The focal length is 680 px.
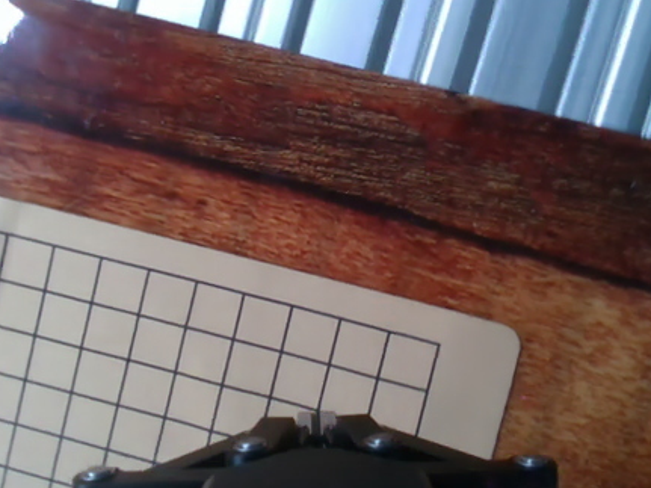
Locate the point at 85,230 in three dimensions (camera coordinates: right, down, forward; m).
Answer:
(-0.114, -0.006, 0.325)

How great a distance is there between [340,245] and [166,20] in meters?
0.132

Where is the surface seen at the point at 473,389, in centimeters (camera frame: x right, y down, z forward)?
(6.8, 6.7, 31.4)

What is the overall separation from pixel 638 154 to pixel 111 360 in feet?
0.854

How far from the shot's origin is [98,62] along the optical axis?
1.051 feet

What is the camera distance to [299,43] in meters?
0.313

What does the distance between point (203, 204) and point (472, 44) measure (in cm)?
14.3

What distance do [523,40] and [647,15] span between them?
0.054 metres

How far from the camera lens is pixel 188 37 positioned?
31.6cm

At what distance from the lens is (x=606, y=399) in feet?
1.017

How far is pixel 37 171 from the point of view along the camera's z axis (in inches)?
12.84

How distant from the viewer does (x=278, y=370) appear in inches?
12.66

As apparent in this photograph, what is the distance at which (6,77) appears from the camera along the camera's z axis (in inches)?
12.78

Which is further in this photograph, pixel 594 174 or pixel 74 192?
pixel 74 192

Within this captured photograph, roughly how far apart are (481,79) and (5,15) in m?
0.224

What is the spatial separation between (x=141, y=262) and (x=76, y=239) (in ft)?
0.109

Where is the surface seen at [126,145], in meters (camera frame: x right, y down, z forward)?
(-0.094, -0.046, 0.322)

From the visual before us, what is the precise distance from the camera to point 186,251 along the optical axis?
0.322 metres

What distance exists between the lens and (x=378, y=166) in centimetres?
31.2

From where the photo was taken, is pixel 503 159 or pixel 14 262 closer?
pixel 503 159
